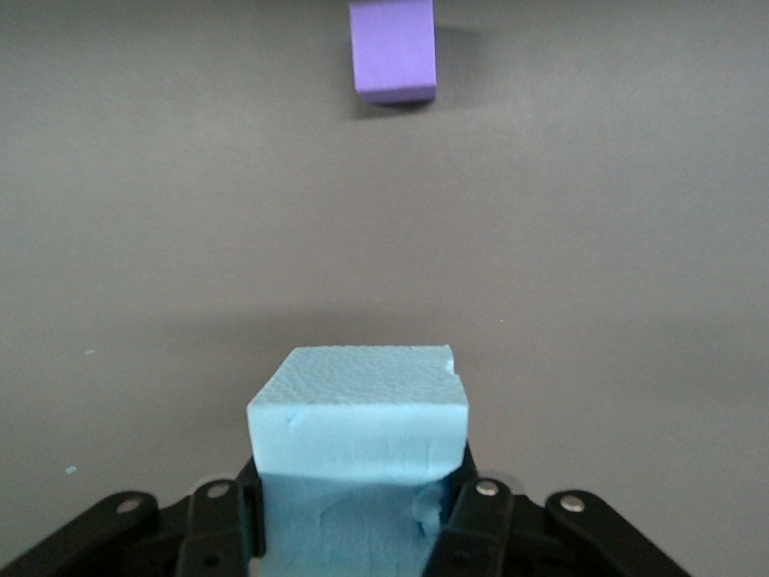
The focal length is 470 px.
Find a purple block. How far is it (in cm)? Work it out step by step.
Location: (392, 51)
Edges: (353, 54), (435, 49)
Size in the image = √((435 - 353)² + (54 - 49)²) = 82 px
Actual size ≈ 6.1 cm
Depth = focal length · actual size / size in the image = 470 · 6.1 / 82 = 35.0 cm
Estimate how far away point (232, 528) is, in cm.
9.9
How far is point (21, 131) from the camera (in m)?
0.446
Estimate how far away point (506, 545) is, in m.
0.094
